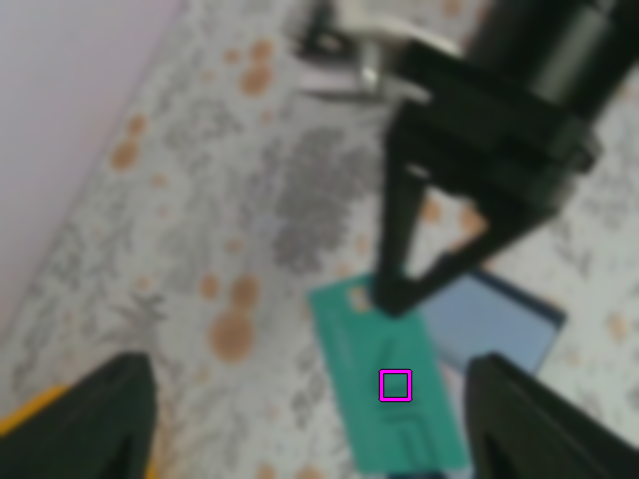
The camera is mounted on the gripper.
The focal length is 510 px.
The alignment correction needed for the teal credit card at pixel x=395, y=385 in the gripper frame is 4 centimetres right and 9 centimetres down.
